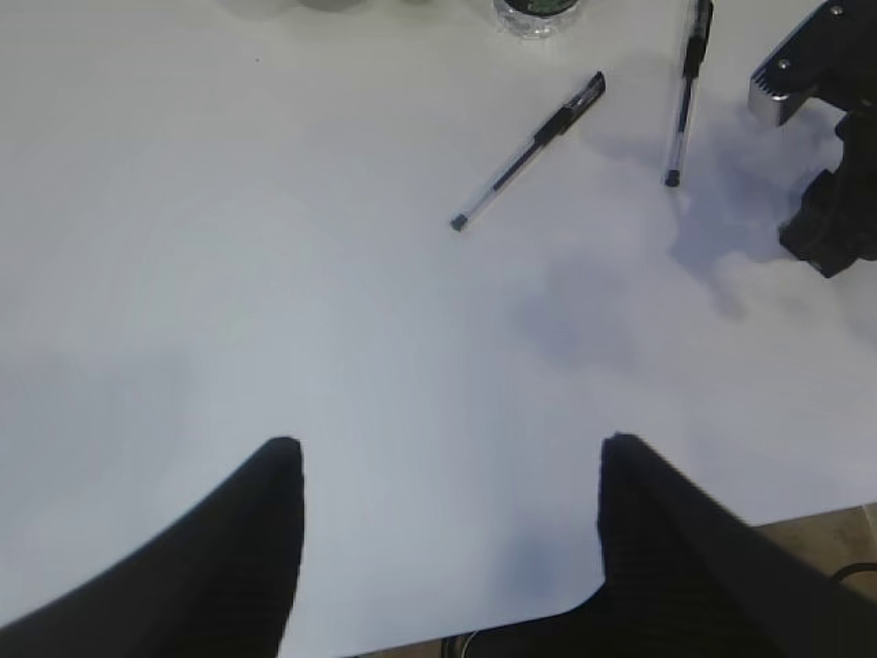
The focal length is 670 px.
Is the pen at pixel (577, 106) left or right of the robot hand?
Answer:
Right.
Along the line the hand is pointing, how far ahead of the fingertips does the pen at pixel (577, 106) lie?
Answer:
370 millimetres.
To get the pen at pixel (577, 106) straight ahead of the gripper, up or down in its camera view?
Answer:
Up.
